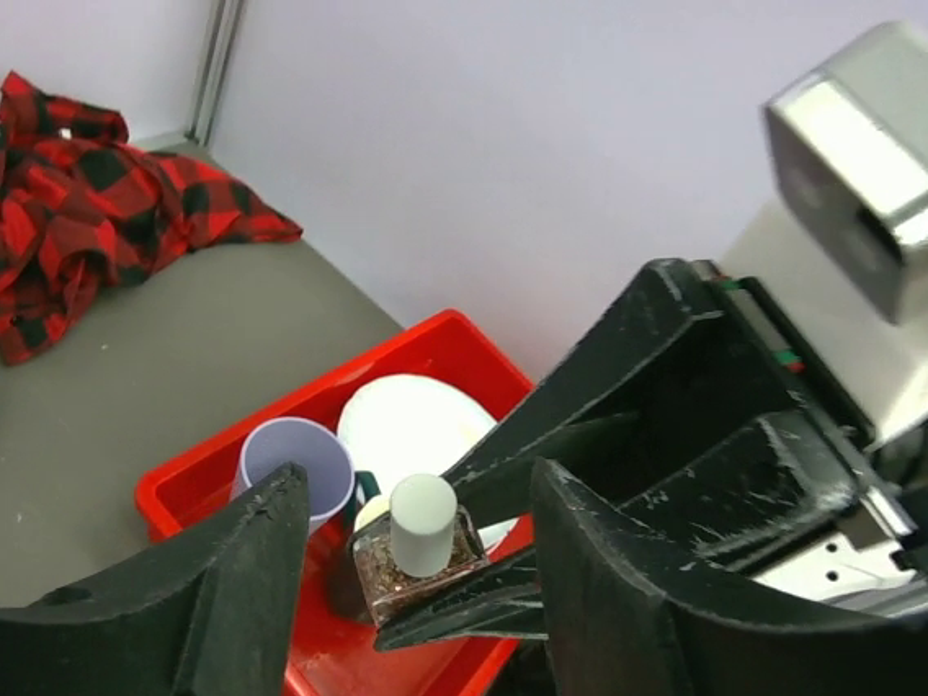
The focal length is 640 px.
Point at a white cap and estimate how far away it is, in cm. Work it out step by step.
Location: (422, 499)
Edge pixels: (391, 526), (453, 526)
Size in the image = 453 - 391 = 62 px
Real size ~ 1.4 cm
Depth = focal length * real size / size in the image = 640 * 1.4 / 62 = 14.5 cm
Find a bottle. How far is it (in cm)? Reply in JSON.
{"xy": [422, 546], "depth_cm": 14.9}
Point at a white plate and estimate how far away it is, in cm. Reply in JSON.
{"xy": [407, 423], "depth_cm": 68.6}
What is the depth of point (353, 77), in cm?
74.0
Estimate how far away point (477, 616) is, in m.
0.169
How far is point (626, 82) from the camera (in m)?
0.593
